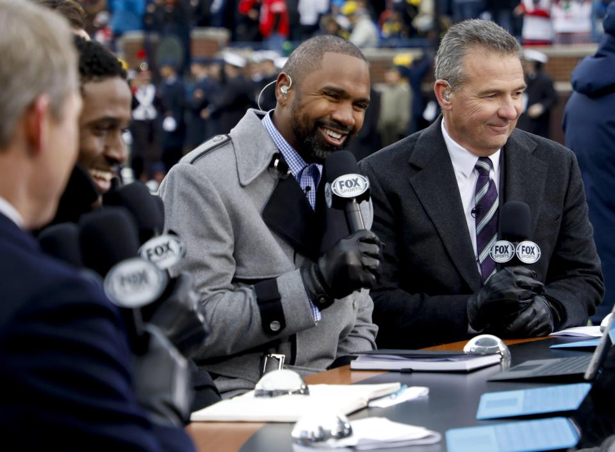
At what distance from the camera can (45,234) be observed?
1688 mm

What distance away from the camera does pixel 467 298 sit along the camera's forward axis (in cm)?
382

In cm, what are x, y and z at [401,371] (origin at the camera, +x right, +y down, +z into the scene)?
(27, 41, 297)

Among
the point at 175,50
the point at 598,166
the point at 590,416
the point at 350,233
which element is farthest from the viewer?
the point at 175,50

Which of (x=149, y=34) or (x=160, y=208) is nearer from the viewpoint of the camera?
(x=160, y=208)

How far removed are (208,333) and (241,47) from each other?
73.2 ft

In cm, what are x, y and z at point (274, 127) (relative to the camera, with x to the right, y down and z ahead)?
(-12, -35, 367)

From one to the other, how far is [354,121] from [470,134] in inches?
28.3

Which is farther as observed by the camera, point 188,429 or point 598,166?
point 598,166

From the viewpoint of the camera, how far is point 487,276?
406cm

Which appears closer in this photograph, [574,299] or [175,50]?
[574,299]

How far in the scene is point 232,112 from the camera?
63.7 feet

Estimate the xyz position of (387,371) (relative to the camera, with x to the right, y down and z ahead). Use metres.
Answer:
(0.23, 0.41, 3.00)

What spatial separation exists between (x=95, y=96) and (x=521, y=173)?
216 cm

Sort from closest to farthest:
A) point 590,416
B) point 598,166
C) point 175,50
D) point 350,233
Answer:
point 590,416 < point 350,233 < point 598,166 < point 175,50

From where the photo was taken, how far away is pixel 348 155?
3.20 metres

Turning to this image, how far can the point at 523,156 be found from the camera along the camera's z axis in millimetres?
4258

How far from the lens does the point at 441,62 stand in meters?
4.39

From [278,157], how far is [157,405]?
6.72ft

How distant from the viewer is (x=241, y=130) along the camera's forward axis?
3631mm

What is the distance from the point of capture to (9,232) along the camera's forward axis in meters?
1.42

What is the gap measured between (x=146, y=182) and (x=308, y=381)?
52.3ft

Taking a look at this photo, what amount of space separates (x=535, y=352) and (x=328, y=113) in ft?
3.49
